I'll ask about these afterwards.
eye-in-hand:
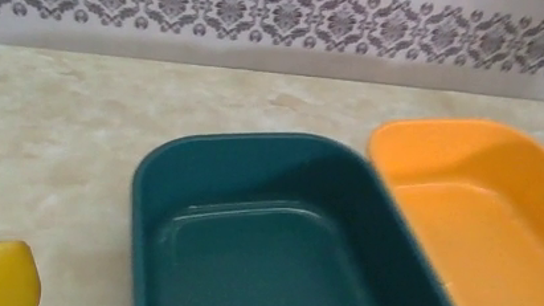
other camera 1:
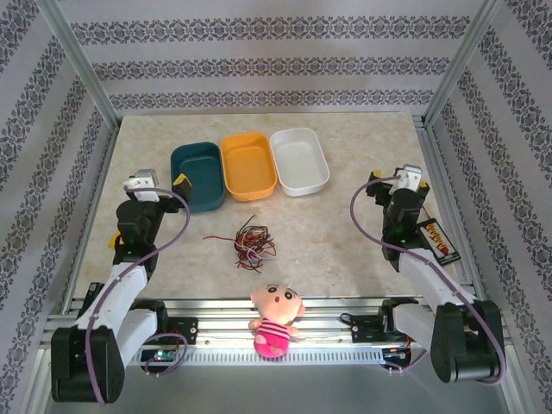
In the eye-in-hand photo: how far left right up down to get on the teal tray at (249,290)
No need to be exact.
Translate 0.03 m left and 0.20 m down.

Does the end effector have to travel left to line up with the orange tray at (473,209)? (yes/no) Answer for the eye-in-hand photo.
no

